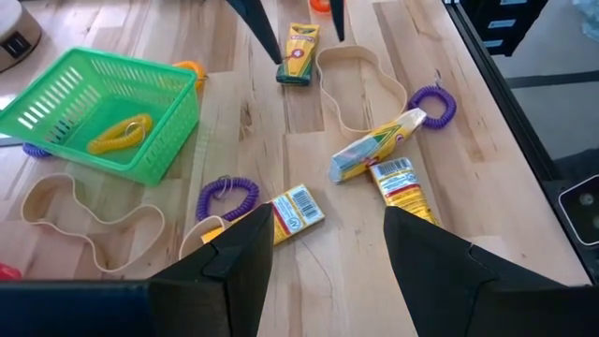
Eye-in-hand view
What lateral and vertical jog brings the TCP onto the line toward the green basket at (x=98, y=88), in millimetres?
Left 240 millimetres; up 27 millimetres.
Compared with the jaws, is the yellow coil at (x=110, y=141) on the left or the right?
Left.
How much reach is still needed along the approach axis to get level with the yellow coil at (x=110, y=141), in millimetres?
About 198 millimetres.
What forward distance along the tool axis separates the fingertips from the yellow crayon pack at (x=294, y=73), in millimetres?
About 252 millimetres.
Which direction along the image's vertical axis must the gripper shift to point at the yellow crayon pack at (x=294, y=73)?
Up.
